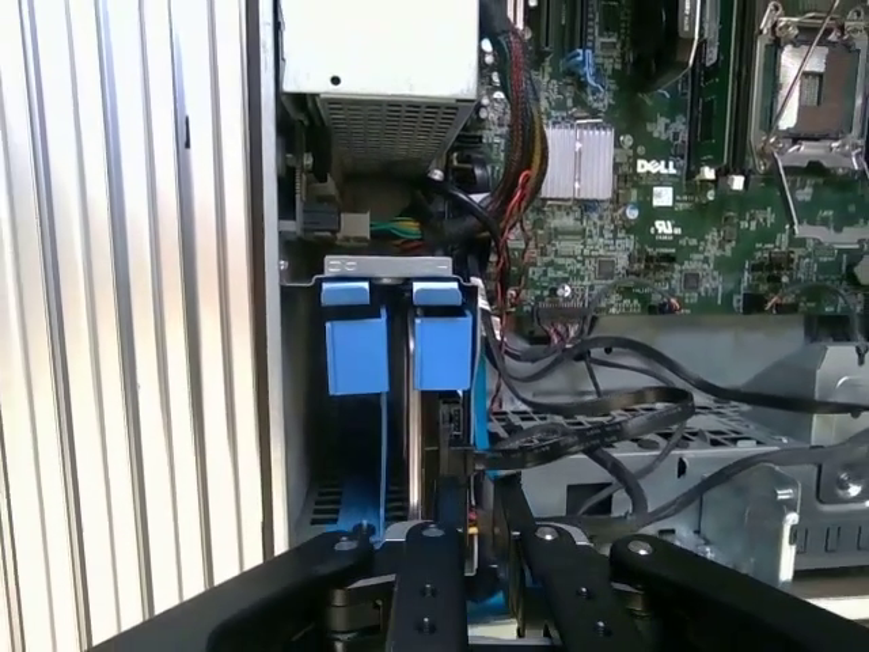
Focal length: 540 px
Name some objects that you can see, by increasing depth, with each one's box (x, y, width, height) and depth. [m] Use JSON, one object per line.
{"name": "black cable", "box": [425, 178, 76, 64], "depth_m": 0.245}
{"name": "multicolored wire bundle", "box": [486, 29, 63, 302], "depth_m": 0.253}
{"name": "black cable", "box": [585, 448, 64, 68], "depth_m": 0.254}
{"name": "multicolored wire bundle", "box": [371, 216, 53, 38], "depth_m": 0.256}
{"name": "silver heat sink", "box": [540, 121, 75, 80], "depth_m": 0.315}
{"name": "green motherboard", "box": [519, 0, 350, 315], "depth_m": 0.318}
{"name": "black cable", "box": [588, 277, 91, 38], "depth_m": 0.334}
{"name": "metal CPU socket", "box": [751, 5, 118, 165], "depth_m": 0.335}

